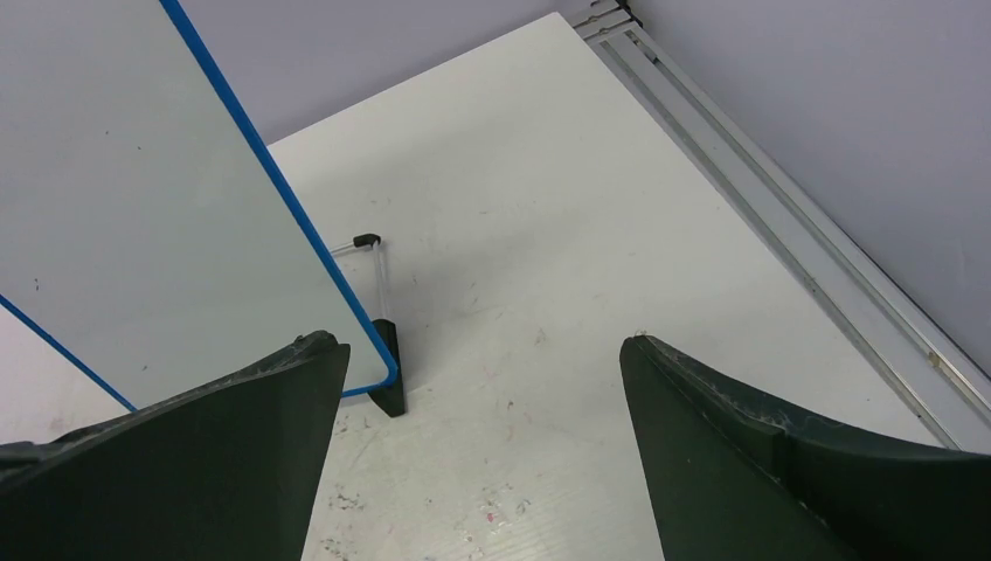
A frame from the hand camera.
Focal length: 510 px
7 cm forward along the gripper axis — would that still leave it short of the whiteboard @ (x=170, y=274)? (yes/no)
yes
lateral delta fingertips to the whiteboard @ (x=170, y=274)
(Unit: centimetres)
19.5 to the left
